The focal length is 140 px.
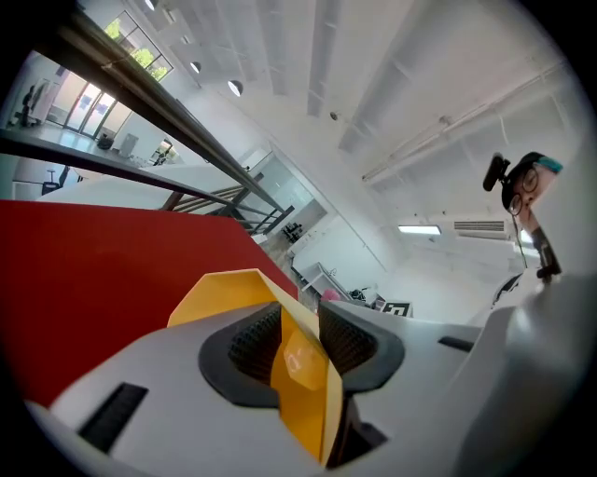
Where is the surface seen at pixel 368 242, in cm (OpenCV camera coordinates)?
(228.9, 26.3, 431.0)

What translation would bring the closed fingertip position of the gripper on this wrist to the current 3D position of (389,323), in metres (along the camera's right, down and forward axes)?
(0.042, -0.004, -0.048)

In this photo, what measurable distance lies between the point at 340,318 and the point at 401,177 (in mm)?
3991

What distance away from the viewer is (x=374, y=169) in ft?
11.014

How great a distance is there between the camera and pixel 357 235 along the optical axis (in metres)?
4.267

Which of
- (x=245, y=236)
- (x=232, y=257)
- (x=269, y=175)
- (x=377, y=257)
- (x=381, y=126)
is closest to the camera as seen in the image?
(x=232, y=257)

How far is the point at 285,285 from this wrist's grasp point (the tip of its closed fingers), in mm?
698

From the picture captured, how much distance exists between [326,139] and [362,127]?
137.2 cm

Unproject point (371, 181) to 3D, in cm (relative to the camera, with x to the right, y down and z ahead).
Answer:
(214.4, -157.5, 372.5)

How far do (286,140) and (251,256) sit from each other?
4408mm

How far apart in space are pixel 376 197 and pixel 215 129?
587.9 cm

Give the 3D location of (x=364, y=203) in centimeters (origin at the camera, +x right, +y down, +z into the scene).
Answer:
(209.0, -99.5, 420.1)

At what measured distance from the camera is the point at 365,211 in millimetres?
4238

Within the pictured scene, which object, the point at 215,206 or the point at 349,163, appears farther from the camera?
the point at 349,163

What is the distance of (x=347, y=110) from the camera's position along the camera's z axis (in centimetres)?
252.6

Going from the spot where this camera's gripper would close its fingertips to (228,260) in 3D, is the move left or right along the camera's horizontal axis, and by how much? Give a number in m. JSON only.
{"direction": "left", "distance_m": 0.269}

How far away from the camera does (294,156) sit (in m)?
3.991

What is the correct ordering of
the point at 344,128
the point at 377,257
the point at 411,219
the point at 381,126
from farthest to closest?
the point at 377,257
the point at 411,219
the point at 344,128
the point at 381,126

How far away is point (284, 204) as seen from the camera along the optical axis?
5338mm

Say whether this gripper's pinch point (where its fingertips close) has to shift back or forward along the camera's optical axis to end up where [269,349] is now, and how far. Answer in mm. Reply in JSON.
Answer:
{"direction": "back", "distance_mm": 21}

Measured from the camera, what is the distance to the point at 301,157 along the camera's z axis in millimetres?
3994

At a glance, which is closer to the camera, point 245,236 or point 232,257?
point 232,257

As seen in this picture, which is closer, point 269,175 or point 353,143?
point 353,143

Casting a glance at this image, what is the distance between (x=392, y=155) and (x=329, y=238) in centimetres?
279.2

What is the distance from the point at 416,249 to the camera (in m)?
3.975

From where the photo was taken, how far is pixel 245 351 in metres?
0.064

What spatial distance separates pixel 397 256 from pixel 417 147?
375.3 cm
